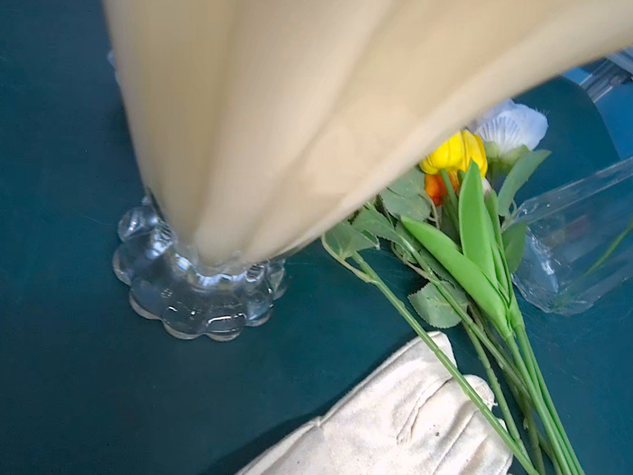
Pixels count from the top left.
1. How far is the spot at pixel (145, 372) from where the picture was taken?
It's 19.1 cm away.
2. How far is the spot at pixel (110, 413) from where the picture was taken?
It's 17.9 cm away.
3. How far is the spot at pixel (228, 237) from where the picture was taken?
It's 14.3 cm away.
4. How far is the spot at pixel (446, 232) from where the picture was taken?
It's 29.1 cm away.
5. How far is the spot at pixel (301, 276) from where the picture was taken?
It's 24.5 cm away.
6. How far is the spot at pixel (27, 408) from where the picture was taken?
It's 17.0 cm away.
